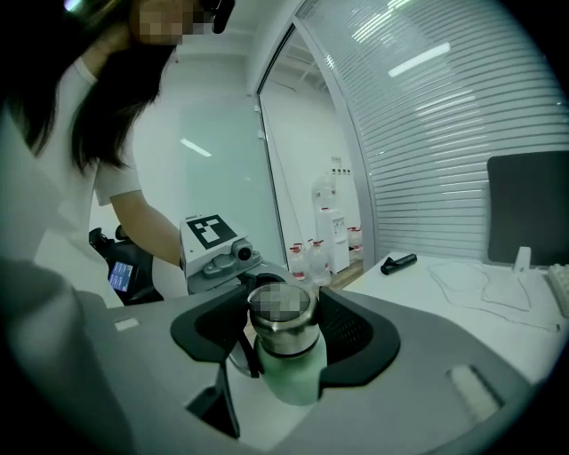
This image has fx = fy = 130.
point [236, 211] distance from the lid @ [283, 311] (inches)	45.9
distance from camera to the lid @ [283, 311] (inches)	3.0
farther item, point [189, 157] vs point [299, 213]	point [299, 213]
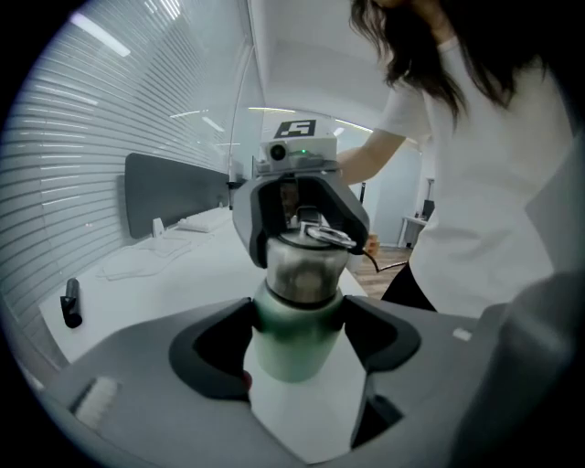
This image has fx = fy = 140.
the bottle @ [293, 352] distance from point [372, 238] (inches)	95.0
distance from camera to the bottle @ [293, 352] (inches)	3.4
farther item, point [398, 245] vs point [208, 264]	point [398, 245]
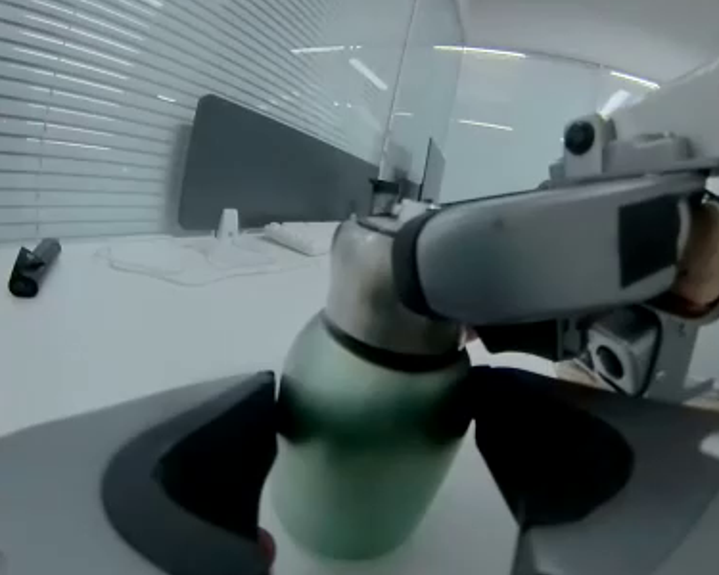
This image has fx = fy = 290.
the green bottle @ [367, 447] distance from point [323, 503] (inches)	1.7
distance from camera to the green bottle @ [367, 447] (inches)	3.7
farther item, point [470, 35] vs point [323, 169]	point [470, 35]
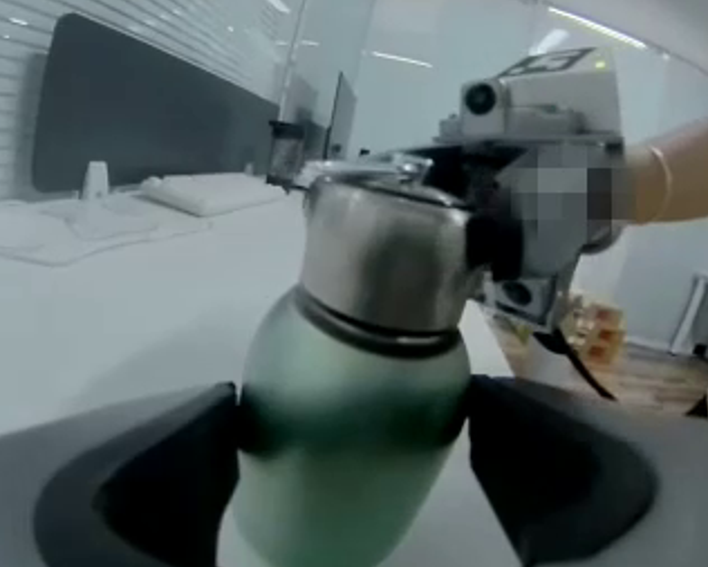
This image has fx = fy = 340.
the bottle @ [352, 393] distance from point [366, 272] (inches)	1.2
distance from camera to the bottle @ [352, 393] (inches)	3.4
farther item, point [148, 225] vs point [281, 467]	point [148, 225]
